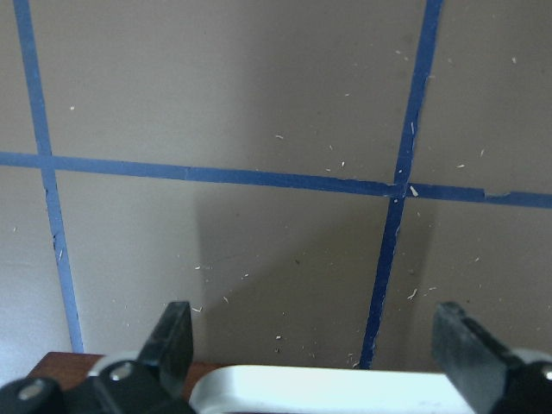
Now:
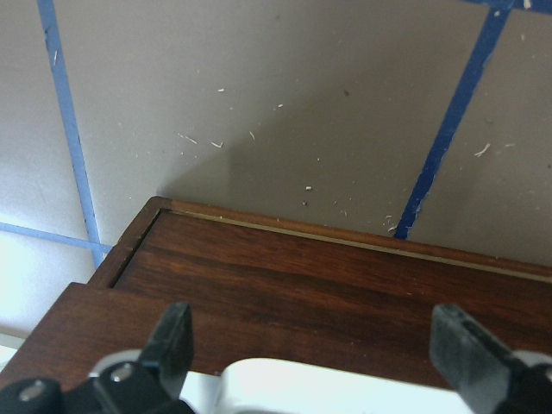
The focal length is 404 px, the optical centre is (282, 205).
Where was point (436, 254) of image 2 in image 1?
hidden
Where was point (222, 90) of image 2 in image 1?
[198, 267]
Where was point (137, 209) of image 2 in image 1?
hidden
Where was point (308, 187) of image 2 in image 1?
[278, 336]
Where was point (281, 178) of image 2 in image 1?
[254, 331]
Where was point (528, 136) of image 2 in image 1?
[444, 281]
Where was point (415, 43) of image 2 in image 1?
[342, 224]
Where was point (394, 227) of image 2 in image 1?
[357, 363]
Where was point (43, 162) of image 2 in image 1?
[43, 337]
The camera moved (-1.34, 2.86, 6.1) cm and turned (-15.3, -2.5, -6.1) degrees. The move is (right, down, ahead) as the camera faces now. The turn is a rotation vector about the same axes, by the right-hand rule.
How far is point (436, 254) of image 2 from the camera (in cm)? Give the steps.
Match in image 1: hidden, so can't triangulate
Depth by eye ≈ 27.9 cm
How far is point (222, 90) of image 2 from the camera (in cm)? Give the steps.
Match in image 1: (198, 267)
Lens distortion: small
With the camera's turn undone = (198, 267) rotated by (15.3, 2.5, 6.1) degrees = (216, 150)
Shift in y = 150 - 90 = 60 px
Pixels from centre = 150 - 205 = -55 px
Depth = (focal length × move down - pixels from centre × move ahead) / shift = (404 × 2.86 - (-55) × 6.1) / 60 = (1155.44 - (-335.5)) / 60 = 1490.94 / 60 = 24.8 cm
